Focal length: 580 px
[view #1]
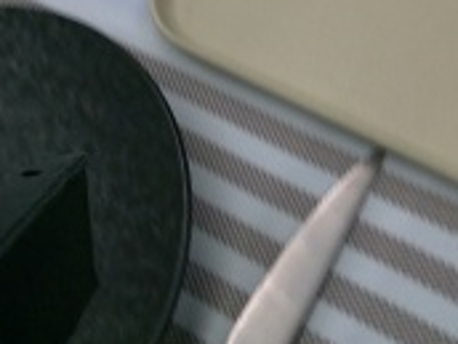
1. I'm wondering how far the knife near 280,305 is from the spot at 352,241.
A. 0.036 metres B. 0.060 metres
A
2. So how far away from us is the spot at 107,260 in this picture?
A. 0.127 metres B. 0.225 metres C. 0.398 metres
B
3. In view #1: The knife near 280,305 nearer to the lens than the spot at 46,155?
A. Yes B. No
A
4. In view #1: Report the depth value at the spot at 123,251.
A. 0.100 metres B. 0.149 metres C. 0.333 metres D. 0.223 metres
D
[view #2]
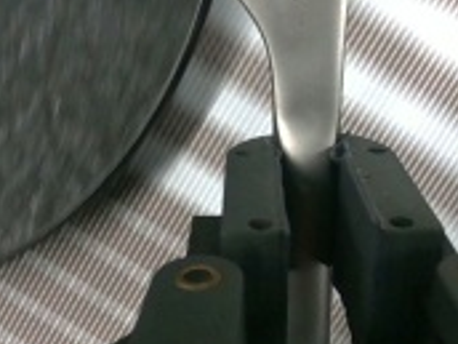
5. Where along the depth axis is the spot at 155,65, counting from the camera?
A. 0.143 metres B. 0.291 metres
A
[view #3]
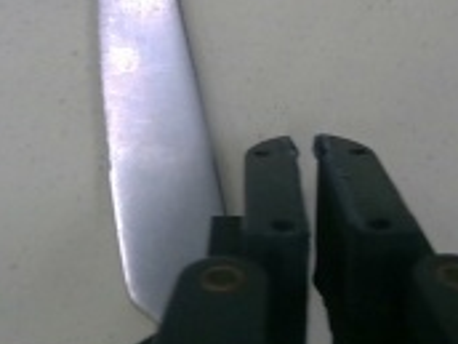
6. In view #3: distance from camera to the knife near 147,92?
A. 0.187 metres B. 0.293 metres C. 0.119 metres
C
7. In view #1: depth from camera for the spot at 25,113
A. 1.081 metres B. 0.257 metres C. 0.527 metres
B
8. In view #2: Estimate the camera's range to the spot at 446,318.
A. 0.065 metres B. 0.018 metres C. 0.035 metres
A
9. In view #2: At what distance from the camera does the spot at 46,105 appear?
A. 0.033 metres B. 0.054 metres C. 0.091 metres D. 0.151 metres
D
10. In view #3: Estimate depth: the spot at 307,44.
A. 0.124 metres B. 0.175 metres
A
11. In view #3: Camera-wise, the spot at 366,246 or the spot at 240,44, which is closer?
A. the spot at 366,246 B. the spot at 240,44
A
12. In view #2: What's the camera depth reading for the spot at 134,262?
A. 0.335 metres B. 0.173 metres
B
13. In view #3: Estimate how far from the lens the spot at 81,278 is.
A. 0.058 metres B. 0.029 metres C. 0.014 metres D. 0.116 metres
D
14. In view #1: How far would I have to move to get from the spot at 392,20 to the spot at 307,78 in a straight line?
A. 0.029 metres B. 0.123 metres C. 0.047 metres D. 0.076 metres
C
